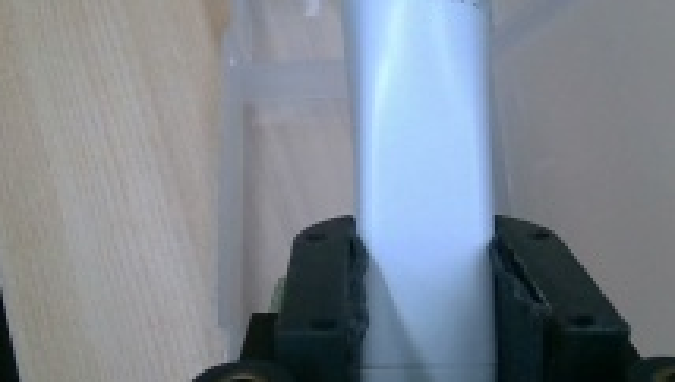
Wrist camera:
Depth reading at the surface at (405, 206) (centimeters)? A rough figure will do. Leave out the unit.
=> 10
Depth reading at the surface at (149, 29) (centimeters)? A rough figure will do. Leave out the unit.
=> 23
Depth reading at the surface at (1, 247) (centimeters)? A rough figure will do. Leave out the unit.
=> 20
